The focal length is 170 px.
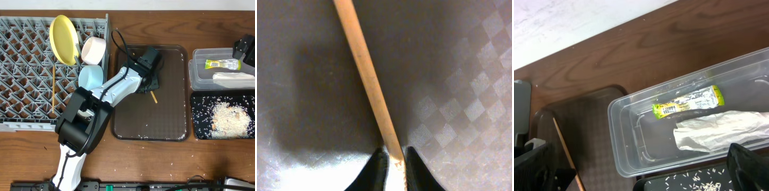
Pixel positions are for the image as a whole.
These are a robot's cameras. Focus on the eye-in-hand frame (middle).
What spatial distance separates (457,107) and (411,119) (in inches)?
1.21

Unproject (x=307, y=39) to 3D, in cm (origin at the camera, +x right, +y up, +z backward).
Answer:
(-3.6, 2.6, -8.1)

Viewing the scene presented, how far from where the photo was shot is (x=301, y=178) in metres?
0.096

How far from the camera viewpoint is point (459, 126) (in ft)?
0.358

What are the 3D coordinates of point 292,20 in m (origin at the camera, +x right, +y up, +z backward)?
(-0.041, 0.033, -0.079)

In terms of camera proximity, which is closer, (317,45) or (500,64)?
(317,45)

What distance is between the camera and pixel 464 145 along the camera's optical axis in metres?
0.114

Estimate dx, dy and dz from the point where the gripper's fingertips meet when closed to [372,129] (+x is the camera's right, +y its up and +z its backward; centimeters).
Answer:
(-1.0, 1.5, -0.3)

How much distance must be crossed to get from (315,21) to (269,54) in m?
0.026

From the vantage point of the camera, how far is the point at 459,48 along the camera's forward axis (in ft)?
0.320

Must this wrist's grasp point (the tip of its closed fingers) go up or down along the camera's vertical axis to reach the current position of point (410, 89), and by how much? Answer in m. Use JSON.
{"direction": "up", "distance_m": 0.037}

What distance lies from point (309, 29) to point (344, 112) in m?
0.043

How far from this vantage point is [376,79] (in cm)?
8.9

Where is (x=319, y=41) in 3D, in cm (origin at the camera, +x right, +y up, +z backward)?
(-3.0, 2.6, -8.3)

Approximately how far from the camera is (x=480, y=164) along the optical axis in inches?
4.73

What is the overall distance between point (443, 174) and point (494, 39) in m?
0.094

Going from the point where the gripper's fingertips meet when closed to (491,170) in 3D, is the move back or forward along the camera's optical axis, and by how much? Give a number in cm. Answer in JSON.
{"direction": "forward", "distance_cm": 2.8}

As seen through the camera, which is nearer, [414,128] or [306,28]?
[306,28]

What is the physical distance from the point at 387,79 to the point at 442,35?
39 millimetres

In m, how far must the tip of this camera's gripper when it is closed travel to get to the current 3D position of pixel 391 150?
0.004

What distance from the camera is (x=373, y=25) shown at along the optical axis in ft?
0.282

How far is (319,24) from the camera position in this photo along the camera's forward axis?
0.266 ft

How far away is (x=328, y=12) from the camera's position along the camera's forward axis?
8.1 cm

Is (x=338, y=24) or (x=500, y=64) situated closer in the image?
(x=338, y=24)
